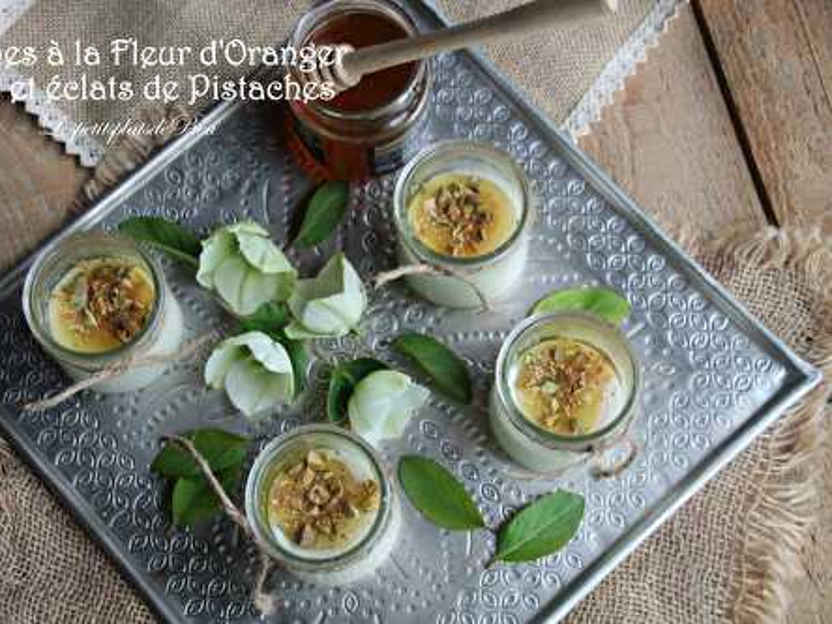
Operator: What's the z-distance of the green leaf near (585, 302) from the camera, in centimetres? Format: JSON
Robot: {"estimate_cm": 91.4}
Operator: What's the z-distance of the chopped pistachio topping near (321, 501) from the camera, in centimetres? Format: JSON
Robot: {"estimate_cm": 87.4}
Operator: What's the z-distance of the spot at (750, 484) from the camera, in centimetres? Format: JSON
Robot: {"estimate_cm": 91.2}
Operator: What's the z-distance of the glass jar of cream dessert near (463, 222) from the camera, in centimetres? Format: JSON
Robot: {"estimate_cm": 90.9}
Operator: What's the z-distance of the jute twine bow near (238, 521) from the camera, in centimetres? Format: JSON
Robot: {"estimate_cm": 87.2}
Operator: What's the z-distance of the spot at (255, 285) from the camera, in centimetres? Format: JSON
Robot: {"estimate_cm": 90.8}
